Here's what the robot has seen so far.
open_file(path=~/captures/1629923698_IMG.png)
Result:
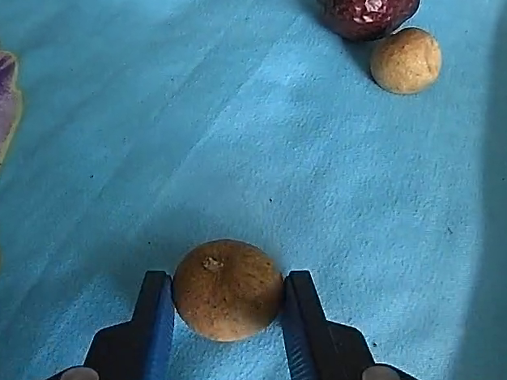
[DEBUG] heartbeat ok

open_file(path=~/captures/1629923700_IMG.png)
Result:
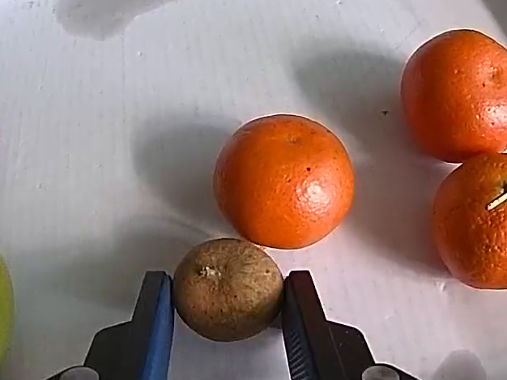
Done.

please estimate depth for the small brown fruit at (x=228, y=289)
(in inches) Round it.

4 in

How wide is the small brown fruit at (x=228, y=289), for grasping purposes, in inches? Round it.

1 in

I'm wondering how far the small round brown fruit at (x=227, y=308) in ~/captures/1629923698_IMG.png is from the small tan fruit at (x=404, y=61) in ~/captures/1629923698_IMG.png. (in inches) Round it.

4 in

